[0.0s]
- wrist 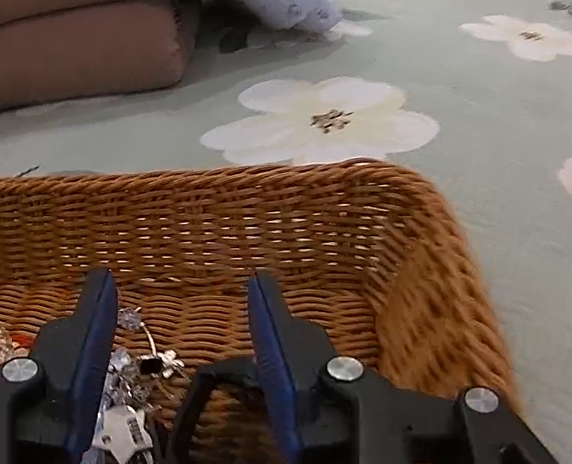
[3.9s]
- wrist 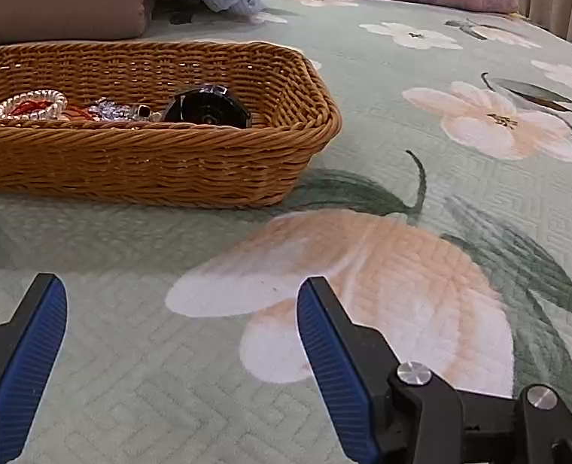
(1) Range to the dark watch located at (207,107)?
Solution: Roughly 0.294m.
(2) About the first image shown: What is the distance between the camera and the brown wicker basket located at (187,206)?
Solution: Roughly 0.228m.
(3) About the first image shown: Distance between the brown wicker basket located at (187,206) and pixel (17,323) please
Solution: Roughly 0.113m.
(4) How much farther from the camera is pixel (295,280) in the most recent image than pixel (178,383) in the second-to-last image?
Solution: 0.054m.
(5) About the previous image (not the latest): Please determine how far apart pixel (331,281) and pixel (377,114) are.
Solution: Roughly 0.215m.
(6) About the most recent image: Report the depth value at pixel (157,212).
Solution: Roughly 0.275m.
